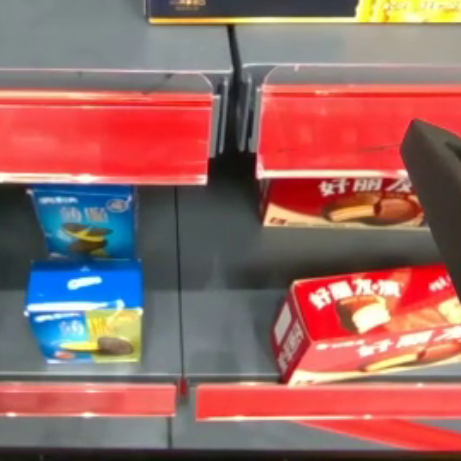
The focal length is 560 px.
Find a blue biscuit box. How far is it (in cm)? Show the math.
Position in the image: (83, 300)
Edges: (26, 311), (141, 311)
Size in pixels = 141 - 26 = 115 px
Physical size ≈ 9.6 cm
Depth = focal length * physical size / size in pixels = 560 * 9.6 / 115 = 46.7 cm
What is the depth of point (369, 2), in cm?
24.0
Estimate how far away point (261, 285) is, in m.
0.605
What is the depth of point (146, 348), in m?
0.563
